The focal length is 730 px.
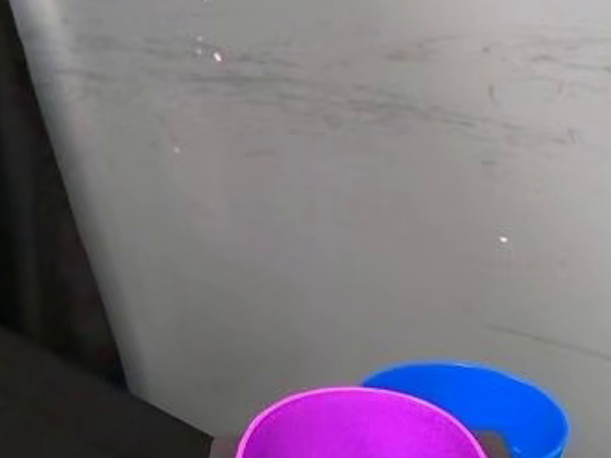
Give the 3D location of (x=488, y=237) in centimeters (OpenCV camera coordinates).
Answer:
(16.1, 0.7, 64.2)

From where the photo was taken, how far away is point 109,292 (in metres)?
1.075

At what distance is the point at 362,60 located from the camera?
0.654m

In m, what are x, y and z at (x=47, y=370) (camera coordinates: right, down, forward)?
(-0.203, 0.111, 0.571)

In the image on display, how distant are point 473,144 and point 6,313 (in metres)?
0.646

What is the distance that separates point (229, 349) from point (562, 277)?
1.553ft

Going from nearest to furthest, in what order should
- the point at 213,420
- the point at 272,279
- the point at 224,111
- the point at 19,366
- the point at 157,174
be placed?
the point at 19,366
the point at 224,111
the point at 272,279
the point at 157,174
the point at 213,420

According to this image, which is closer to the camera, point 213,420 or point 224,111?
point 224,111

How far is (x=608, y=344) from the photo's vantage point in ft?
2.004

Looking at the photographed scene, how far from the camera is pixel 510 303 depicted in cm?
65.4

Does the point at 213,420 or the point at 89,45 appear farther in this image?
the point at 213,420

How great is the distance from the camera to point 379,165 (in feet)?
2.250

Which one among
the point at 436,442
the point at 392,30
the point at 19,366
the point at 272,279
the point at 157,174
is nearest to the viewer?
the point at 436,442

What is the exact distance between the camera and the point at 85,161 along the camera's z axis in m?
0.983

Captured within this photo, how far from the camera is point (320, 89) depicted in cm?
69.5

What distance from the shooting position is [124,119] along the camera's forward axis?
35.30 inches

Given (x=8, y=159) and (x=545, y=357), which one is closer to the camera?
(x=545, y=357)

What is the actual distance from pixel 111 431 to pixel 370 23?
0.395m

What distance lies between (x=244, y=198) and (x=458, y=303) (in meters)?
0.270

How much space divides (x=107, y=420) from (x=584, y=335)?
0.395 metres

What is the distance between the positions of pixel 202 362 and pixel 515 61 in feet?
2.019

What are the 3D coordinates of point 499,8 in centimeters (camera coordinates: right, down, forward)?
(15.0, -17.1, 56.0)

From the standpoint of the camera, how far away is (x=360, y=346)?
793 mm
